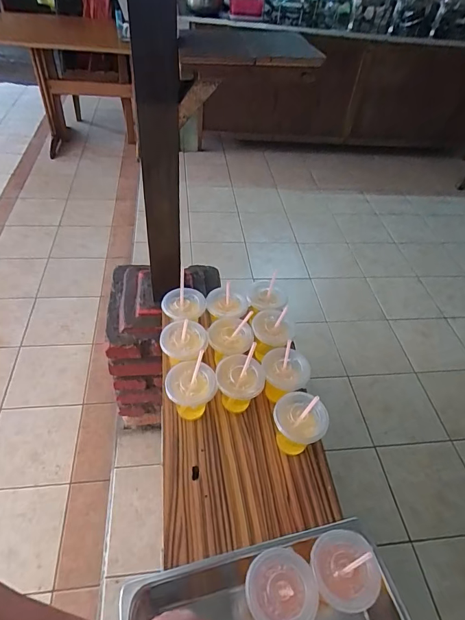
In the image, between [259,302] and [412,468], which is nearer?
[259,302]

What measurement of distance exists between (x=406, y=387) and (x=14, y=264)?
192.3cm

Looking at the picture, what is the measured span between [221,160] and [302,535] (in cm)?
243.2

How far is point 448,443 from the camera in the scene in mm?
1382

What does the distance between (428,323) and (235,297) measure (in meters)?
1.319

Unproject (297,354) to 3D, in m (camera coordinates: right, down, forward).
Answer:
(0.128, 0.088, 0.764)

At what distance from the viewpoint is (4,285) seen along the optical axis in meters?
1.882

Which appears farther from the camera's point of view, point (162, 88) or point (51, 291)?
point (51, 291)

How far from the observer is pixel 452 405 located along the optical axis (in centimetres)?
149.1

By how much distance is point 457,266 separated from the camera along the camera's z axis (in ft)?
7.011

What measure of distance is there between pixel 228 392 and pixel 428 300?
1575 millimetres

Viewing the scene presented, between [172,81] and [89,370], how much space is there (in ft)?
4.012

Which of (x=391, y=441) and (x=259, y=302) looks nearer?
(x=259, y=302)

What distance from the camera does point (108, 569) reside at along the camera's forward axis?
1073 mm

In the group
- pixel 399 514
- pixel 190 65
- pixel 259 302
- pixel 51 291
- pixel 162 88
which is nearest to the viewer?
pixel 190 65

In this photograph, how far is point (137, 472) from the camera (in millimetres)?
1233

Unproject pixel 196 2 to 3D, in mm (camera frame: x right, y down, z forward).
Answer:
(-216, -1848, 2340)

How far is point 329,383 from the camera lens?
151.7 cm

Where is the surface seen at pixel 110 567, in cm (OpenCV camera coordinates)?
(-33.8, 71.0, 107.4)

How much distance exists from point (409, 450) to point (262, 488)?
904 mm

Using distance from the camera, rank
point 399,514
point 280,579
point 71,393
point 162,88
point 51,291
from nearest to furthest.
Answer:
1. point 280,579
2. point 162,88
3. point 399,514
4. point 71,393
5. point 51,291

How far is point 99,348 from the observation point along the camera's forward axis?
5.431 feet

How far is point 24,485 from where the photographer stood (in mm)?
1269
